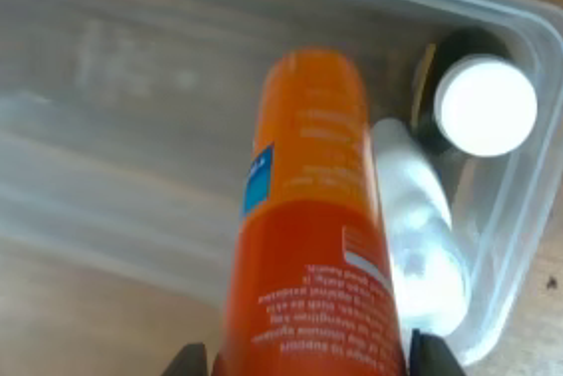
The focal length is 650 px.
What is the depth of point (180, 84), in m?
0.341
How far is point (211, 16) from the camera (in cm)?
33.3
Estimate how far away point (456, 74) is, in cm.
20.8
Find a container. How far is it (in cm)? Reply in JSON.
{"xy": [18, 34], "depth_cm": 35.2}
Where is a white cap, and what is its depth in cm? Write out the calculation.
Location: (484, 104)
Edge pixels: (434, 106), (536, 106)
Span in the image = 536 - 434 = 102 px
True span: about 3.1 cm
Depth = focal length * true span / span in the image = 650 * 3.1 / 102 = 19.8 cm
